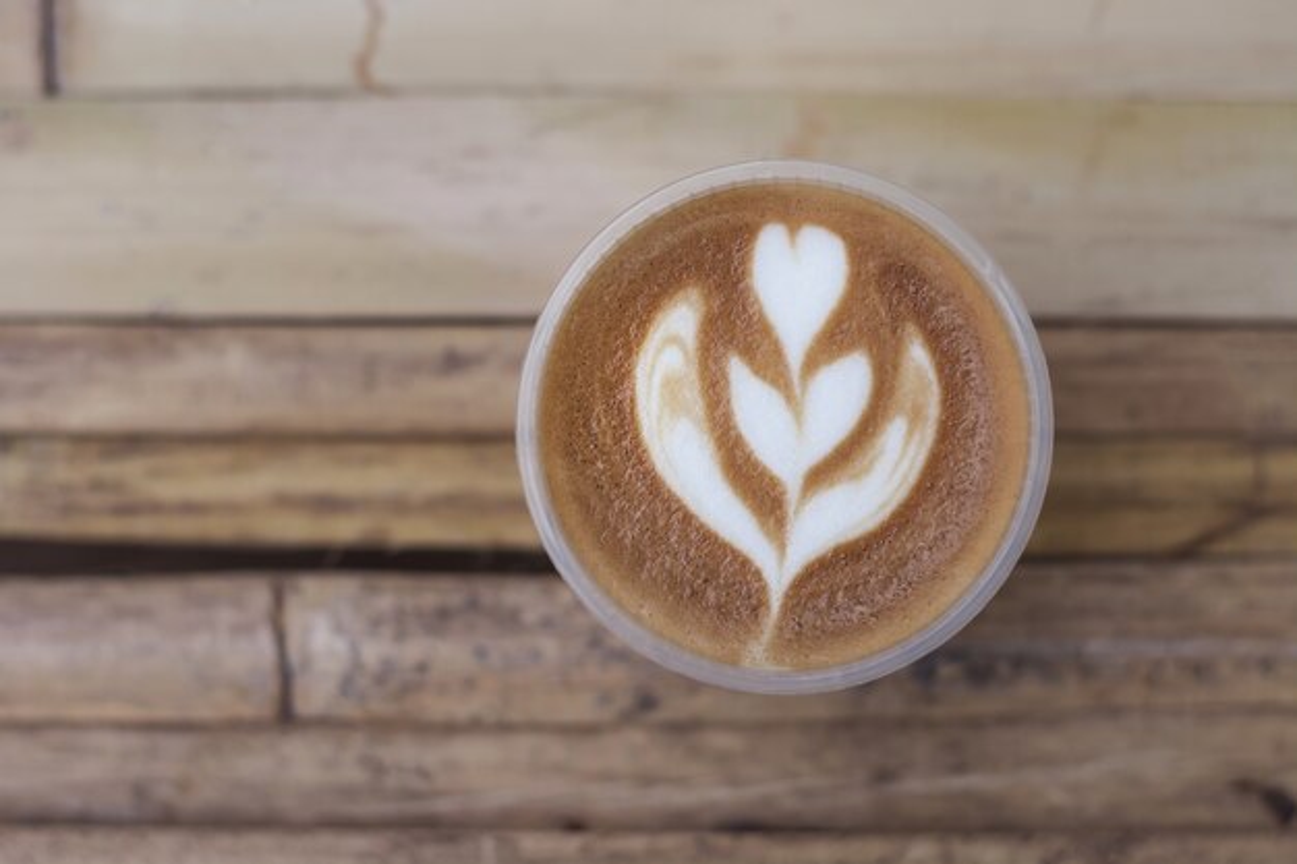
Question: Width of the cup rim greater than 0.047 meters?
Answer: Yes

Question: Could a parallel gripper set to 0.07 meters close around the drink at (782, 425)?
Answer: No

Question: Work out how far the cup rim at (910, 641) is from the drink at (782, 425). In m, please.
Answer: The distance is about 0.043 meters.

